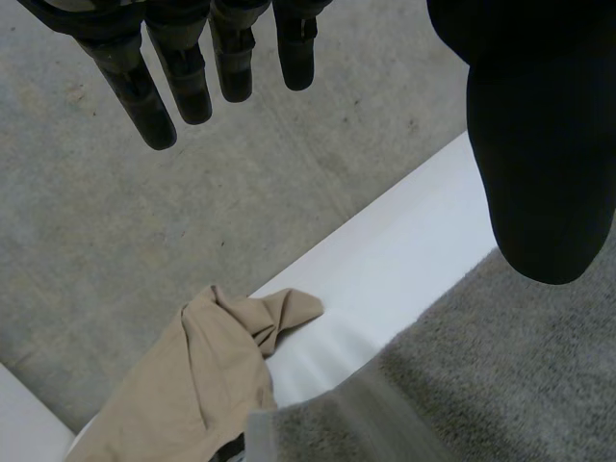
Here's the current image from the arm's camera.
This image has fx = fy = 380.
**Question:** Looking at this photo, is the spot at pixel (x=308, y=305) or the garment seen at (x=202, y=385) farther from where the picture was taken?
**Answer:** spot at pixel (x=308, y=305)

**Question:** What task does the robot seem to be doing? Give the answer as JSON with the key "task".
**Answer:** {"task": "handling fabric items"}

**Question:** Which one is more in the foreground, the spot at pixel (x=258, y=218) or the spot at pixel (x=265, y=321)?
**Answer:** spot at pixel (x=265, y=321)

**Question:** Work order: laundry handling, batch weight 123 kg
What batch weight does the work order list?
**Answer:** The work order lists a batch weight of 123 kg.

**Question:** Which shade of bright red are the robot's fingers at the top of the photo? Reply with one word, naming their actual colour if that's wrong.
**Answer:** Black

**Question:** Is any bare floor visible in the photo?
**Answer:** Yes, a stretch of bare floor is visible.

